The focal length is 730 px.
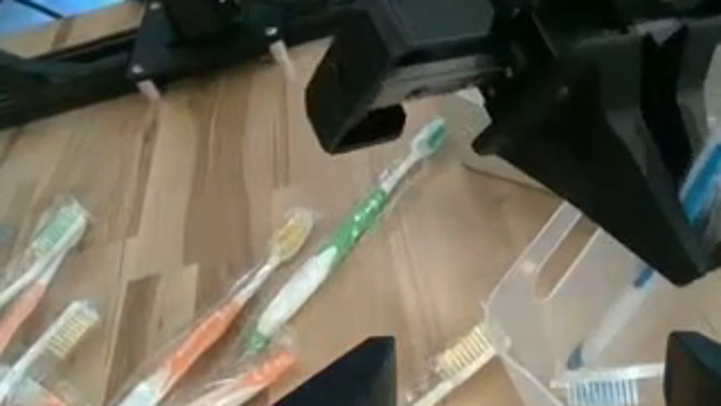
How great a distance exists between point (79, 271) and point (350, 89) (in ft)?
1.086

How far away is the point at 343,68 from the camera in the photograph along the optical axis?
189mm

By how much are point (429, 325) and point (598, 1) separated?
0.629ft

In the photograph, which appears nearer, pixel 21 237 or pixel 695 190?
pixel 695 190

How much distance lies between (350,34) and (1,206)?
443 millimetres

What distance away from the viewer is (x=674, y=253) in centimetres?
20.7

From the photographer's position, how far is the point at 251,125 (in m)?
0.535

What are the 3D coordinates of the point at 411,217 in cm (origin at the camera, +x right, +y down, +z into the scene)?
(3.0, 0.8, 41.4)

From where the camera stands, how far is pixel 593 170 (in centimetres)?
21.4

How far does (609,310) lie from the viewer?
0.325 metres

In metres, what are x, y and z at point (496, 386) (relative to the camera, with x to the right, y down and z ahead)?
(0.061, 0.081, 0.316)

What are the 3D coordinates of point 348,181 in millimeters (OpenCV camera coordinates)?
(-6, -13, 456)

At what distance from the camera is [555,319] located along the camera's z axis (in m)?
0.305

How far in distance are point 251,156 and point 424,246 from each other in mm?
163

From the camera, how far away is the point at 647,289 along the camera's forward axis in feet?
1.074

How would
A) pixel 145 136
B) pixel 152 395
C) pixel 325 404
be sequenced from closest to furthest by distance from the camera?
pixel 325 404 → pixel 152 395 → pixel 145 136

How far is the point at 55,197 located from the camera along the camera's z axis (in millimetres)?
537

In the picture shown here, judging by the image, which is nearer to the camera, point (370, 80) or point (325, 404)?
point (325, 404)

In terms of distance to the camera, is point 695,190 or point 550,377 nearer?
point 695,190

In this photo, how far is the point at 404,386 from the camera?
1.090 feet

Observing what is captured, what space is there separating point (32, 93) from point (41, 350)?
0.912 ft

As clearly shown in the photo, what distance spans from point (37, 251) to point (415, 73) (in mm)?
364

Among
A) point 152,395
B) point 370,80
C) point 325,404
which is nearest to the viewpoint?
point 325,404
